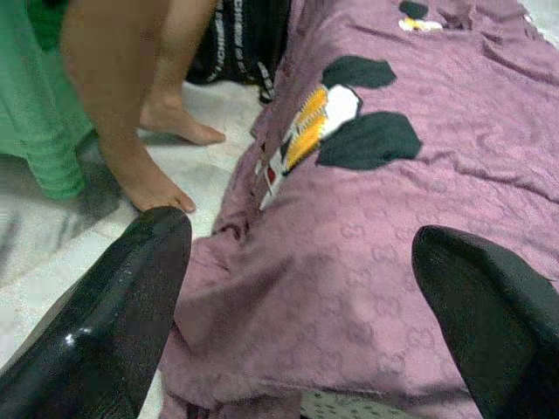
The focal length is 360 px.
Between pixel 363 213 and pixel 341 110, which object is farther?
pixel 341 110

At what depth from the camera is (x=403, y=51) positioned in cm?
51.0

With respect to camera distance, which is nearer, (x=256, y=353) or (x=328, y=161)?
(x=256, y=353)

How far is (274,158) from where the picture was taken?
472mm

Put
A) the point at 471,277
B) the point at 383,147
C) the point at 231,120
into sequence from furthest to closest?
the point at 231,120 > the point at 383,147 > the point at 471,277

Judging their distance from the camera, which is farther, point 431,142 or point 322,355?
point 431,142

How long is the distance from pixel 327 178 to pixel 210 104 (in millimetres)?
855

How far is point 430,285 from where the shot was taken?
0.312ft

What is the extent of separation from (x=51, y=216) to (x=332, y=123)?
0.636 meters

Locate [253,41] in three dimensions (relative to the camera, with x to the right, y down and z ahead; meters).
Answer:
(-0.086, -0.512, 1.089)

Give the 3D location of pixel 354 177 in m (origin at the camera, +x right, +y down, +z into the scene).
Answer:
(0.059, -0.024, 0.287)

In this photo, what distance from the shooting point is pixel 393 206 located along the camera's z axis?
9.87 inches

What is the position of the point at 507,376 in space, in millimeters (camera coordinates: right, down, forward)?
(41, 31, 64)

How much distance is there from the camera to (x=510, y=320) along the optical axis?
0.062m

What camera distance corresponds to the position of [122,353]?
6.2 centimetres

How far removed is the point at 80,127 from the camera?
2.389 feet

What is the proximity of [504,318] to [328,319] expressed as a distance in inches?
6.15

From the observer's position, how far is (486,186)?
11.20 inches

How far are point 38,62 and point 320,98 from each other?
0.481 meters

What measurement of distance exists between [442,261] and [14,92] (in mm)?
713

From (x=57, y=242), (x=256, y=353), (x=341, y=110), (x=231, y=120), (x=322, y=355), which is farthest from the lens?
(x=231, y=120)

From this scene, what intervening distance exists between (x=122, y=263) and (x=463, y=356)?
2.98 inches

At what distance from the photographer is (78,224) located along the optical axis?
71.5 centimetres
